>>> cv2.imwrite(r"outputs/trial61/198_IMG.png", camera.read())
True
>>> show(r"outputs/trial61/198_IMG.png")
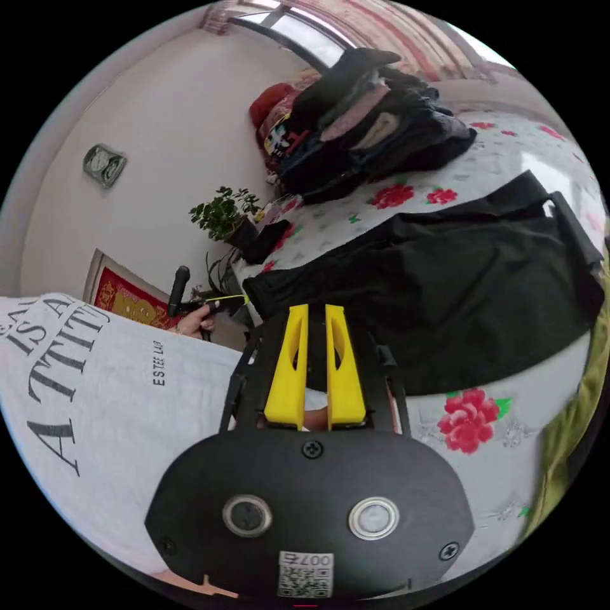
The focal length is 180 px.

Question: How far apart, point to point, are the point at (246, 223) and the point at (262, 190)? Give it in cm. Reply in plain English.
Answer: I get 49.8 cm.

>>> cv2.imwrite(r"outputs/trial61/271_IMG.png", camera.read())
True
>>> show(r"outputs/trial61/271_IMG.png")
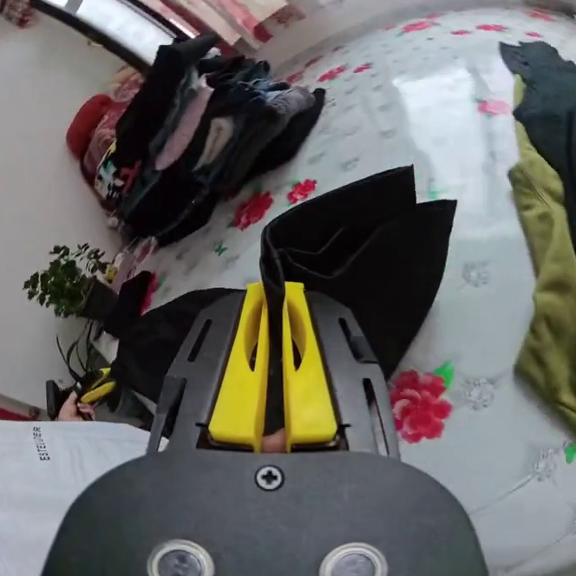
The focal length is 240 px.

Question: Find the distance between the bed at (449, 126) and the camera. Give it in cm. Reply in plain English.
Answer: I'd say 30.5 cm.

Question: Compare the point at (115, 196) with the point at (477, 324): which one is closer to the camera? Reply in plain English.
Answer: The point at (477, 324), it seems.

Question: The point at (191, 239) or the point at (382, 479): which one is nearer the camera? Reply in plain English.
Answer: It looks like the point at (382, 479) is nearer.

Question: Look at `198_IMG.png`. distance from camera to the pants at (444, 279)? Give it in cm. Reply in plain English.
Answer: Close to 18.8 cm.

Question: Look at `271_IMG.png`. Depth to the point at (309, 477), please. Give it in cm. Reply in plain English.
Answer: 4.4 cm or so.

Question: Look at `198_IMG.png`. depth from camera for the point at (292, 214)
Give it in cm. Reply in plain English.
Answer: It's about 75.2 cm away.

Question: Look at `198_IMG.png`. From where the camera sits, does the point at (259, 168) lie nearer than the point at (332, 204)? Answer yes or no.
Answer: No

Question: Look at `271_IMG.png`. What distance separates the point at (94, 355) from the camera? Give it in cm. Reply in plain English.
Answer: Maybe 88.3 cm.

